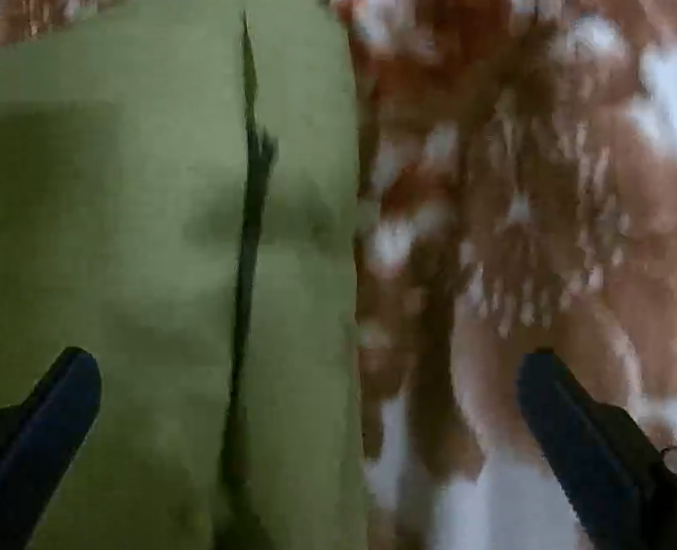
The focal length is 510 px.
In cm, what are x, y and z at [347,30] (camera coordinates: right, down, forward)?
(0.6, -13.7, 26.6)

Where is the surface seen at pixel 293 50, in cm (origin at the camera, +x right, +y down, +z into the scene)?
(-1.9, -9.4, 20.1)

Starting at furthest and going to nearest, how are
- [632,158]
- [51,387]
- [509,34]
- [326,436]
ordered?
1. [509,34]
2. [632,158]
3. [326,436]
4. [51,387]

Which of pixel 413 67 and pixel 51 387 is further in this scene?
pixel 413 67

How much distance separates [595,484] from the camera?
0.258ft

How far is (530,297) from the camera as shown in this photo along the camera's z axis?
0.208 meters

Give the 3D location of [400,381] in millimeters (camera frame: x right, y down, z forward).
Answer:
(27, 46, 217)

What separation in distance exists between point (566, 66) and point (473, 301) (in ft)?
0.420

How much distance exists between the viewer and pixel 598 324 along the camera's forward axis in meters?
0.198

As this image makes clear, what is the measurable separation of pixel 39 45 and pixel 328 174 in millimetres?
151

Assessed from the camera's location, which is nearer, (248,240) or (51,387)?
(51,387)

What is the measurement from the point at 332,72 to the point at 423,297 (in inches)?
4.11

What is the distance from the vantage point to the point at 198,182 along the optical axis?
7.31 inches

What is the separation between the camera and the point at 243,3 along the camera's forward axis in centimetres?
20.1

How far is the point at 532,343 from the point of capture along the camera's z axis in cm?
20.4

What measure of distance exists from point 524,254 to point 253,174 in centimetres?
11.9

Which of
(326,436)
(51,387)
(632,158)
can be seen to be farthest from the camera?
(632,158)

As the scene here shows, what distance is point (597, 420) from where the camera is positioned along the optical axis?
0.280 feet

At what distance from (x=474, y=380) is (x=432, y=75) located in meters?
0.150

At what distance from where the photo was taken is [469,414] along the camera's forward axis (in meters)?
0.202

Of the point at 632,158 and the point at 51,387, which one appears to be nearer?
the point at 51,387

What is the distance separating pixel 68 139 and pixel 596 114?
0.238 metres

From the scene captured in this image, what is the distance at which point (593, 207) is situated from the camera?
208 millimetres
